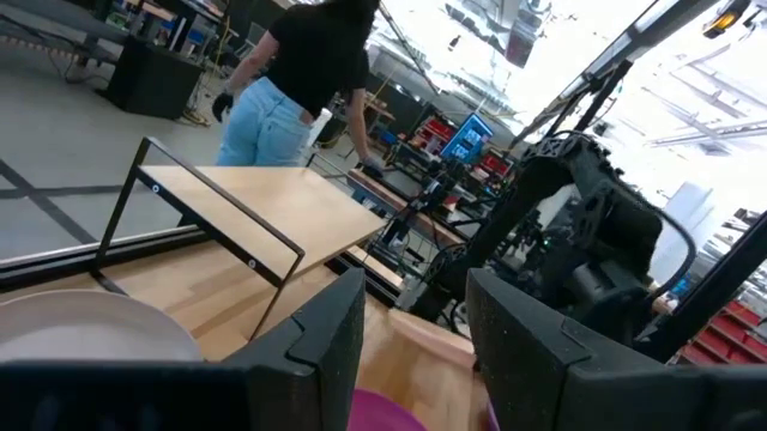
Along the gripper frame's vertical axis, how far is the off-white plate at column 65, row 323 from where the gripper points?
16.4 centimeters down

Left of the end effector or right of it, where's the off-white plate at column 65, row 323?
left

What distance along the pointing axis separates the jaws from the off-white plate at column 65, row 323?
21.2 centimeters

